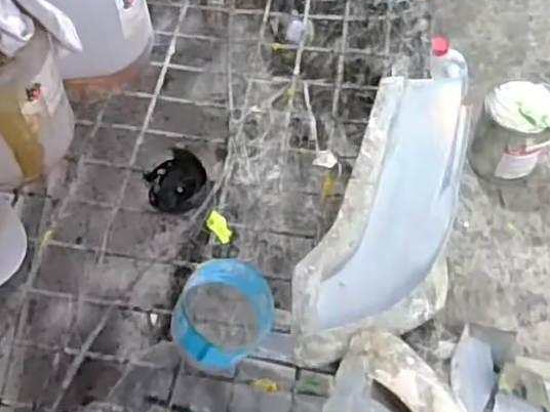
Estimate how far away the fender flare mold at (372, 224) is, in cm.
69.1
